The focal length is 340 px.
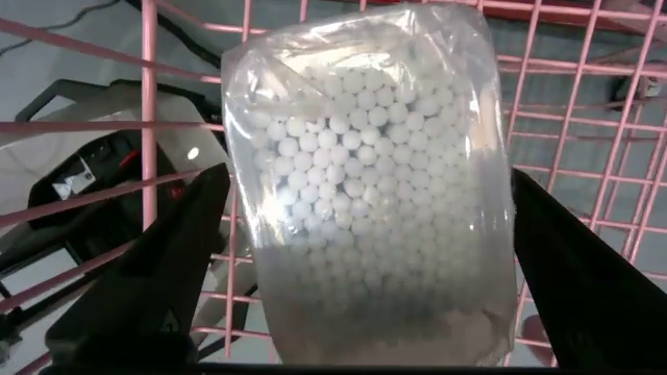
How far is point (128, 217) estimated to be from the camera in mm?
670

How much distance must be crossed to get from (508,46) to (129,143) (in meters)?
0.75

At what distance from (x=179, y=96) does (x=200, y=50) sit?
319 millimetres

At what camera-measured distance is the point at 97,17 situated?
35.03 inches

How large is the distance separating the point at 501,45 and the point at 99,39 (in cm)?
96.0

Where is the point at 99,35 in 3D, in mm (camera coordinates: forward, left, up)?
(898, 589, 395)

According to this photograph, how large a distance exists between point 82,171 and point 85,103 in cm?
17.4

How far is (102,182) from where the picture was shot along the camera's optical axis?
0.70 meters

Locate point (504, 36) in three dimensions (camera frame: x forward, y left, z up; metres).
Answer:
(0.661, -0.340, 0.292)

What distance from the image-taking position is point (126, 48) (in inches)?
34.96

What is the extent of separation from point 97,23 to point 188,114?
0.55 m

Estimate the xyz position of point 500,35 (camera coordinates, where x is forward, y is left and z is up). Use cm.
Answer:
(66.4, -33.4, 29.5)

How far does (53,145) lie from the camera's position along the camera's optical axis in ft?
2.09

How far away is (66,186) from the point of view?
2.356ft

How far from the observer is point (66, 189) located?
71.9cm

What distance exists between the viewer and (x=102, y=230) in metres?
0.65

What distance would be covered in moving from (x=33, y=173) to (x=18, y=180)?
2.6 centimetres

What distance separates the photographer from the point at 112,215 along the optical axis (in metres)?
0.66
